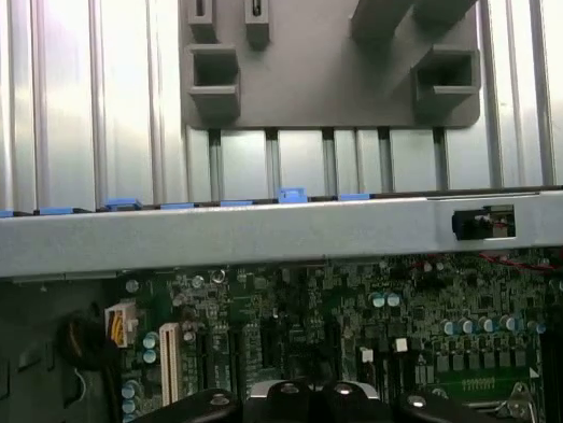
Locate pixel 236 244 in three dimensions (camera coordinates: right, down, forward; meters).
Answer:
(-0.013, 0.010, 0.124)

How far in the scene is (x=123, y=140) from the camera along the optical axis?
29.8 cm

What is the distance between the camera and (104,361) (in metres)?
0.219

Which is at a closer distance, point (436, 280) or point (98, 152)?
point (436, 280)

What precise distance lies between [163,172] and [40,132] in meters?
0.089

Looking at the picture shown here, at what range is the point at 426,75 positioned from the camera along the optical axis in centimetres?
29.3

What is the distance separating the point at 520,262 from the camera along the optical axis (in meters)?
0.278

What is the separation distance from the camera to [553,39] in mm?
312

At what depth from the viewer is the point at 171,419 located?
9.1cm

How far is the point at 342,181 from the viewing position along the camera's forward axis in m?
0.300

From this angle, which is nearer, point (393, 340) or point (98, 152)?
point (393, 340)

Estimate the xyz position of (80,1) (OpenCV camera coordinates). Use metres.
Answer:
(-0.142, -0.148, 0.304)

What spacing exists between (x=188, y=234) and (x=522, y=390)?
263 millimetres

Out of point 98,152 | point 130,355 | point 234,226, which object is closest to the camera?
point 234,226

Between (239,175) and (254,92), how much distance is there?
0.059 metres

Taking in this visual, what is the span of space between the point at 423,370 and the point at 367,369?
37mm

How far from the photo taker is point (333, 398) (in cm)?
10.5
